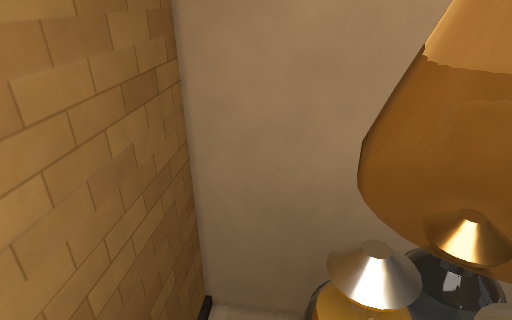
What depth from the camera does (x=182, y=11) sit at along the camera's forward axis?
1.586 meters

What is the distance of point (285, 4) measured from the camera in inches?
59.17

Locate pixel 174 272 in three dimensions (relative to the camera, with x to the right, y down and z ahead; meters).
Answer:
(-0.470, 0.648, 1.837)

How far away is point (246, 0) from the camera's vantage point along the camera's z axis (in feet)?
4.987

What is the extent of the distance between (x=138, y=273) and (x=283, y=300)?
53.94 inches

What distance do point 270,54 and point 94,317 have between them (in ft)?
4.449

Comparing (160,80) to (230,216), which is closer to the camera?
(160,80)

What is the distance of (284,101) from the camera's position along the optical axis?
1717 millimetres

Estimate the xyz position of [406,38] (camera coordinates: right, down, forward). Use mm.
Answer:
(704, -569, 1491)

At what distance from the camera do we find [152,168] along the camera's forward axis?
1485 mm

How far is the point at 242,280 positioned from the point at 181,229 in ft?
2.525

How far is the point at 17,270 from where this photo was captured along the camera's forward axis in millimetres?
793

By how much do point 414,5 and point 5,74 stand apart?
1542 mm

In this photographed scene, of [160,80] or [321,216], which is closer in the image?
[160,80]

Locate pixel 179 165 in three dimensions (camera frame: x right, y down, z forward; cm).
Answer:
(-43.5, 3.1, 181.4)

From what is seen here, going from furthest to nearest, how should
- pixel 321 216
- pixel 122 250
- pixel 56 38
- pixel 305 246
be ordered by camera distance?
pixel 305 246 → pixel 321 216 → pixel 122 250 → pixel 56 38

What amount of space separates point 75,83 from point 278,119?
1052 mm

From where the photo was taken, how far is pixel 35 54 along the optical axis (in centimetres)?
80.7

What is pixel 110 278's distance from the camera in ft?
3.930

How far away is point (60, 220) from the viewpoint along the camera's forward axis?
92.7 centimetres

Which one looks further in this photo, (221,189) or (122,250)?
(221,189)

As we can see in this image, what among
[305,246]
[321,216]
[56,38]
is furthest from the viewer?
[305,246]

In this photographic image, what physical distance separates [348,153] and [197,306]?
1.550m
